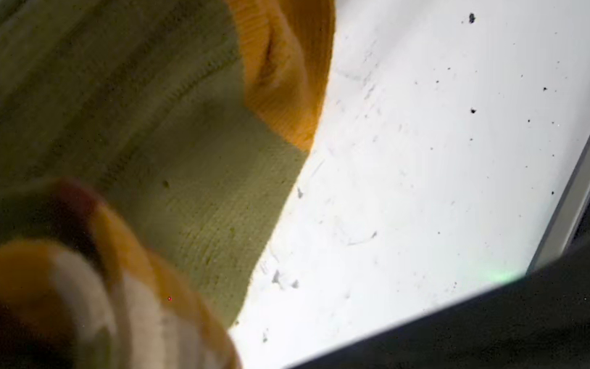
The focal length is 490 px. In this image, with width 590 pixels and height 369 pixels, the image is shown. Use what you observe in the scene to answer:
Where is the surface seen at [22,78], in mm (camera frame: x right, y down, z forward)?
(-46, -17, 75)

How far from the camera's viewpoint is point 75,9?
80 mm

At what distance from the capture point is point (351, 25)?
0.531 ft

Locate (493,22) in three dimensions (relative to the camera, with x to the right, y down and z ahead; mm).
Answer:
(83, -67, 245)

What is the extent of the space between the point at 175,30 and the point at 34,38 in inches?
1.08

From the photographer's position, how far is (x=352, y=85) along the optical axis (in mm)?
166

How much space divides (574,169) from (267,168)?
306 millimetres

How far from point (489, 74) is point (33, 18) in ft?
0.705

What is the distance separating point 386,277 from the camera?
19.7 centimetres

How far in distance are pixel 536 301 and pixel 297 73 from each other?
0.075m

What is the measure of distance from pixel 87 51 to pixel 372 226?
126 mm

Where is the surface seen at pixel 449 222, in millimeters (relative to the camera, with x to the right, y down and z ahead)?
(63, 15, 234)

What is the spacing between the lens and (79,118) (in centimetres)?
8.2

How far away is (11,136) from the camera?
7.4cm

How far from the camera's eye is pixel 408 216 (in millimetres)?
205

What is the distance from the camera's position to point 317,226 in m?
0.161

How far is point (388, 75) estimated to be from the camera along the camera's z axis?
0.182 m

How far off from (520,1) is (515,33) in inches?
0.57
